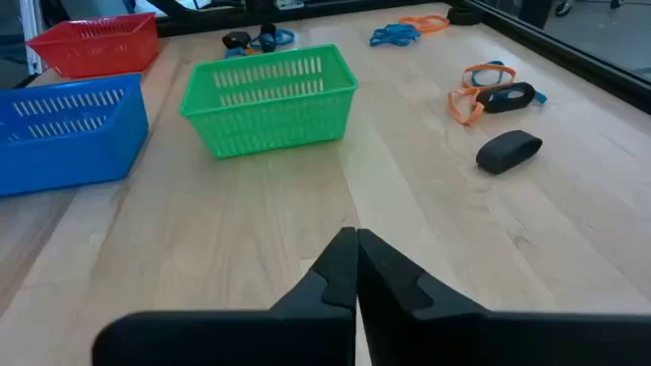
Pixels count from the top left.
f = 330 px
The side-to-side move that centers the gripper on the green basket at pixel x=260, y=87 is 8.4 centimetres to the left.
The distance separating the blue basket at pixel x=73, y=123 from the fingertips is 37.9 centimetres.
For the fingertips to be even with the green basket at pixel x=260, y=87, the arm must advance 28.3 centimetres.
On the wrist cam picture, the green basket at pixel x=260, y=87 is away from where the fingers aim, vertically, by 2.9 centimetres up.
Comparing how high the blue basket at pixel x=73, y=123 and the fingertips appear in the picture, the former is higher.
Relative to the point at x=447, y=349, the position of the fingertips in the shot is higher.
